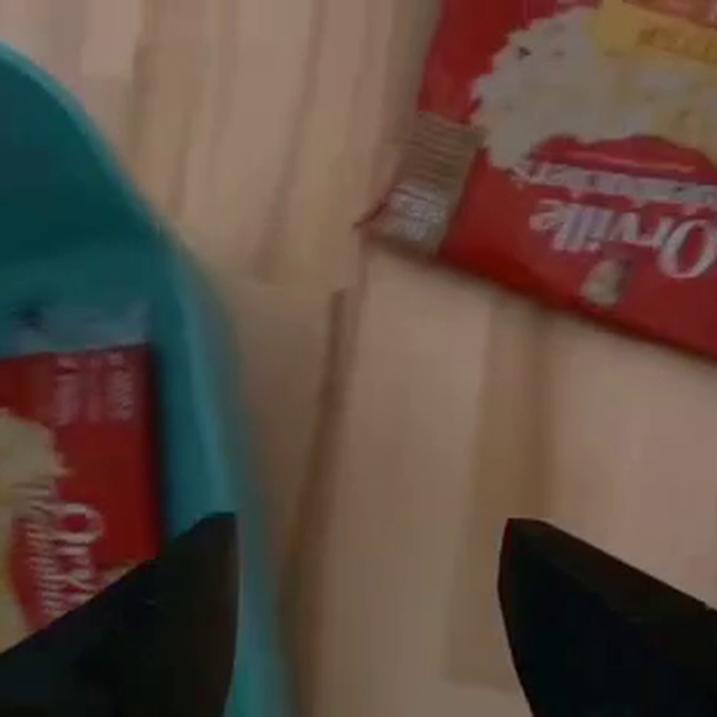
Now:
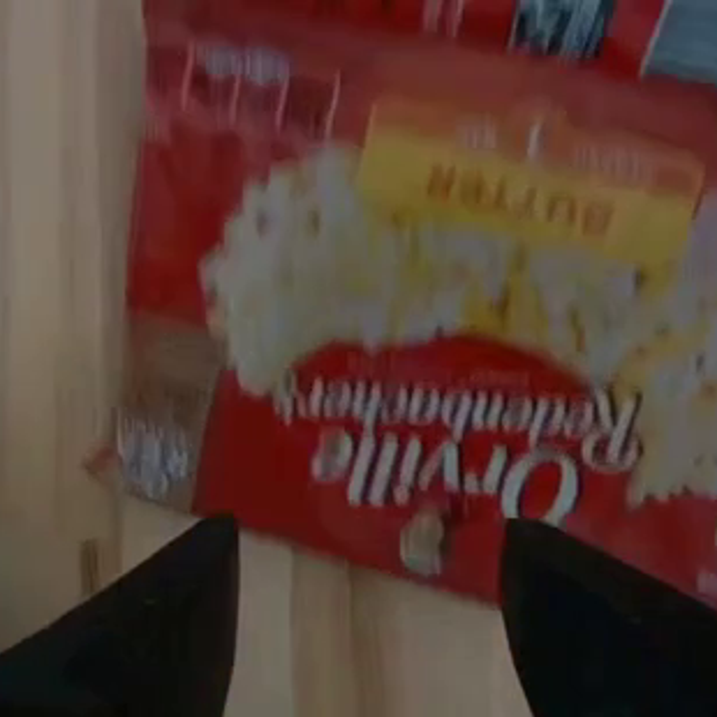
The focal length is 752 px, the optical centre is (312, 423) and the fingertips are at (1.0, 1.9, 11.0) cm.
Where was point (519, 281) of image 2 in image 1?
[693, 102]
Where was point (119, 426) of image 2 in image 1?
[394, 187]
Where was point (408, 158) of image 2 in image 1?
[629, 16]
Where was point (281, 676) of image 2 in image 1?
[469, 397]
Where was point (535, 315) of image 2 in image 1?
[701, 126]
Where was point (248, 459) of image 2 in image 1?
[487, 212]
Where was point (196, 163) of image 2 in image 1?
[479, 11]
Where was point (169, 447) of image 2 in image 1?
[430, 203]
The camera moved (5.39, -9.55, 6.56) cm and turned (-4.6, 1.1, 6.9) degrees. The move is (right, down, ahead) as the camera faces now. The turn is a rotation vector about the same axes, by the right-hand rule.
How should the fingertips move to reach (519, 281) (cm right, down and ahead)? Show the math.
Match in image 1: (693, 102)
Lens distortion: small
With the camera's turn undone = (693, 102) rotated by (4.6, -1.1, -6.9) degrees = (644, -13)
Disparity in y = -13 − 281 = -294 px
Pixels from centre = -13 − 423 = -436 px
Depth = (focal length × move down − pixels from centre × move ahead) / disparity = (752 × (-9.55) − (-436) × 6.56) / (-294) = (-7181.6 − (-2860.16)) / (-294) = -4321.44 / (-294) = 14.7 cm
Right of the camera = (x − centre x) × depth / focal length = (519 − 312) × 14.7 / 752 = 4.0 cm
Down from the camera = (y − centre y) × depth / focal length = (281 − 423) × 14.7 / 752 = -2.8 cm
From the fingertips = (right, down, depth) − fingertips = (4.0, -2.8, 14.7) − (1.0, 1.9, 11.0) = (3.0, -4.7, 3.7) cm
Between the fingers? no
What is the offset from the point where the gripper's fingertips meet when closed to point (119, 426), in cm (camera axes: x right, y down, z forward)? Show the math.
Match in image 1: (394, 187)
Lens distortion: small
With the camera's turn undone = (394, 187) rotated by (4.6, -1.1, -6.9) degrees = (348, 112)
Disparity in y = 112 − 426 = -314 px
Pixels from centre = 112 − 423 = -311 px
Depth = (focal length × move down − pixels from centre × move ahead) / disparity = (752 × (-9.55) − (-311) × 6.56) / (-314) = (-7181.6 − (-2040.16)) / (-314) = -5141.44 / (-314) = 16.4 cm
Right of the camera = (x − centre x) × depth / focal length = (119 − 312) × 16.4 / 752 = -4.2 cm
Down from the camera = (y − centre y) × depth / focal length = (426 − 423) × 16.4 / 752 = 0.1 cm
From the fingertips = (right, down, depth) − fingertips = (-4.2, 0.1, 16.4) − (1.0, 1.9, 11.0) = (-5.2, -1.8, 5.4) cm
Between the fingers? no
